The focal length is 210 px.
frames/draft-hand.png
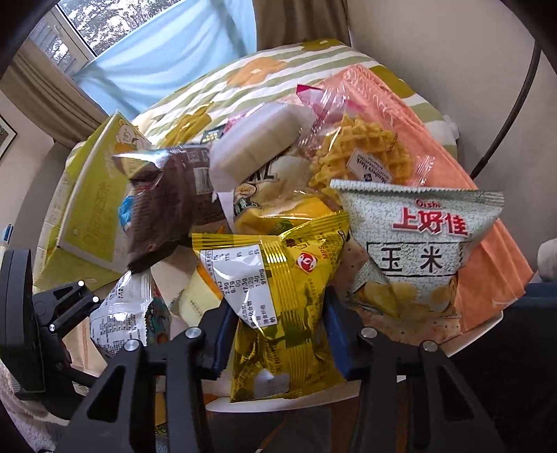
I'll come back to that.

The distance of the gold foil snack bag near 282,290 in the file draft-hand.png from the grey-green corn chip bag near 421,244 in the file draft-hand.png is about 74mm.
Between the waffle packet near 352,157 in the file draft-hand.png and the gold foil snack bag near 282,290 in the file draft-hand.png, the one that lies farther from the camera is the waffle packet.
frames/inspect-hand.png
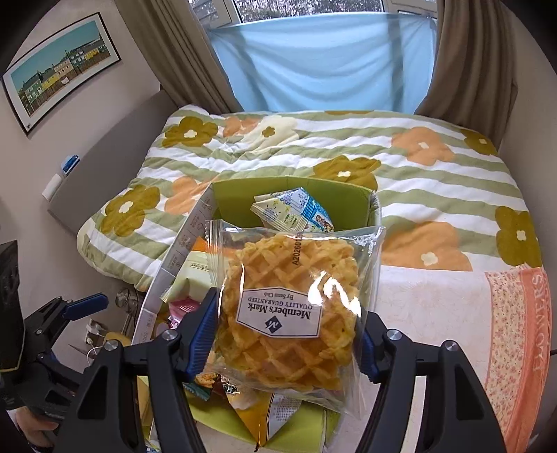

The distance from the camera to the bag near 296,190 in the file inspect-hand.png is 241mm.
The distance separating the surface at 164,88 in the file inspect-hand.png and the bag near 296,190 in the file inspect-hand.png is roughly 1467mm.
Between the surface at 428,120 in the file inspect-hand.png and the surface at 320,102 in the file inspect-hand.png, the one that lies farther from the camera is the surface at 320,102 in the file inspect-hand.png.
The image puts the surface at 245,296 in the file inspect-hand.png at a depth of 99mm.
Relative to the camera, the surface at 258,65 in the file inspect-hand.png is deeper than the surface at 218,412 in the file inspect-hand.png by 850mm.
